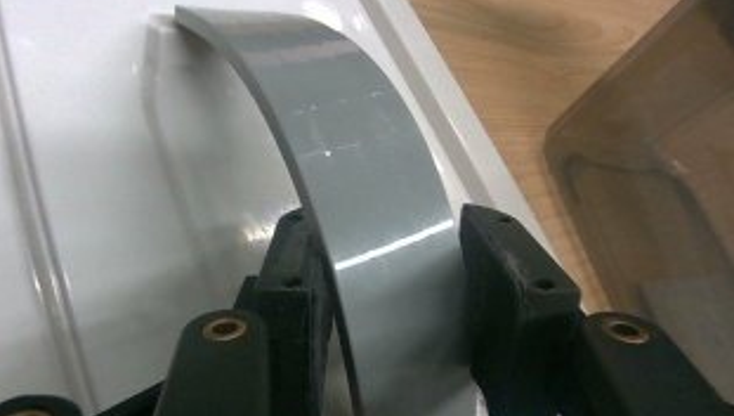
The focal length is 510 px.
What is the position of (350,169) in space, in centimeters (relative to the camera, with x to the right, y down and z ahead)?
(-0.3, -0.6, 7.7)

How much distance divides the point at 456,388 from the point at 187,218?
7.0cm

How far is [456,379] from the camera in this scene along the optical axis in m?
0.08

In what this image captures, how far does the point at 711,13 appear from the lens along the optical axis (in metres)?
0.17

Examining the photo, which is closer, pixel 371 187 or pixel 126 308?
pixel 371 187

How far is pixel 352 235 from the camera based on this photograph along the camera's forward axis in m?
0.07

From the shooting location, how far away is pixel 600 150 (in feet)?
0.64

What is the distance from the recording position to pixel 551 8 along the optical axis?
0.30 m

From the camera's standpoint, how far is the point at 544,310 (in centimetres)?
7.0

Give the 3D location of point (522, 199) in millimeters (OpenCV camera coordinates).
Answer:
(55, -3, 184)

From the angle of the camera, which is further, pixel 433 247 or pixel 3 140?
pixel 3 140

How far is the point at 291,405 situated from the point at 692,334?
0.15 meters

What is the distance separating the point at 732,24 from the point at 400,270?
149 millimetres

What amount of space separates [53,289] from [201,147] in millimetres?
49

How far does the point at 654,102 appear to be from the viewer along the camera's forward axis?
17.9 centimetres

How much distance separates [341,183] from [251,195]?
59mm

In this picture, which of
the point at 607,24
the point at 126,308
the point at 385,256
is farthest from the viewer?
the point at 607,24

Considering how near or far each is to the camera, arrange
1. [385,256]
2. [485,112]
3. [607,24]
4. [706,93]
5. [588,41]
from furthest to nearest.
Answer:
[607,24]
[588,41]
[485,112]
[706,93]
[385,256]

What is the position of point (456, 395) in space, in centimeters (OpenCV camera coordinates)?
(1.5, 3.2, 8.5)

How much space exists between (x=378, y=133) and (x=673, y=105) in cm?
13.6

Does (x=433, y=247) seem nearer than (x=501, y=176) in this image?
Yes

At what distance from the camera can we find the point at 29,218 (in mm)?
98

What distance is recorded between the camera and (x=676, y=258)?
0.557 ft
